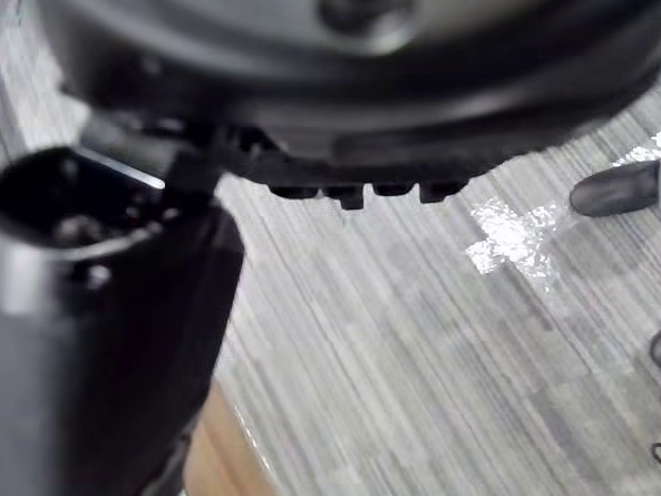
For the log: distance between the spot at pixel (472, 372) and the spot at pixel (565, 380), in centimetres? Approx. 15.3cm
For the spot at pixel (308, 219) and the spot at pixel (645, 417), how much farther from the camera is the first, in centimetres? Approx. 29.4cm
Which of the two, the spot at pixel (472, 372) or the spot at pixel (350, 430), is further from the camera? The spot at pixel (350, 430)
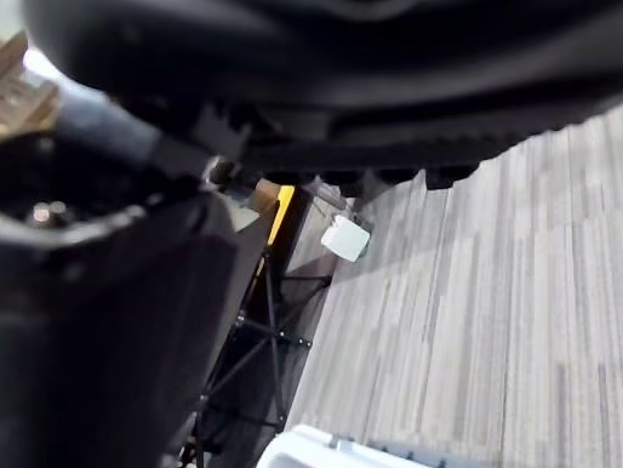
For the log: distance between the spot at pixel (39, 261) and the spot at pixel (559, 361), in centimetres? Approx. 82.2cm
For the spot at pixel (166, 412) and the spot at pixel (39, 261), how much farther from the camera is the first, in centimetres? Approx. 2.3cm
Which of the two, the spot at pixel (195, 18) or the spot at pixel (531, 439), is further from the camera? The spot at pixel (531, 439)
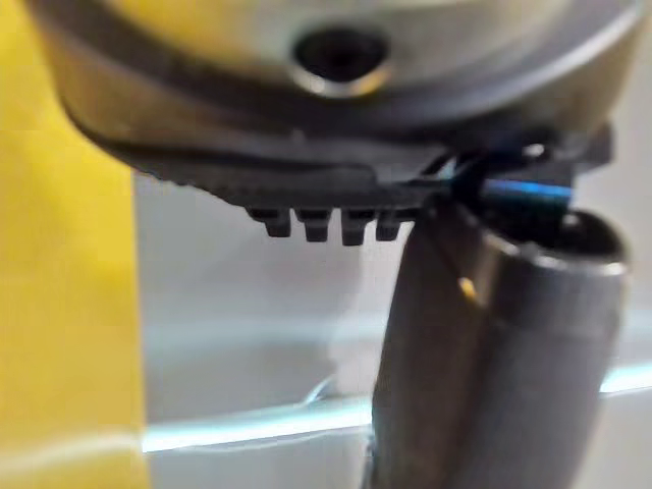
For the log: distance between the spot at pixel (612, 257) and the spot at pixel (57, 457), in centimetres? Approx. 19.5cm
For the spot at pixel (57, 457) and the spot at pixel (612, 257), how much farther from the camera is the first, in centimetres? Approx. 8.4cm
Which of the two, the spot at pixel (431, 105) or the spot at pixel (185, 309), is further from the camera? The spot at pixel (185, 309)
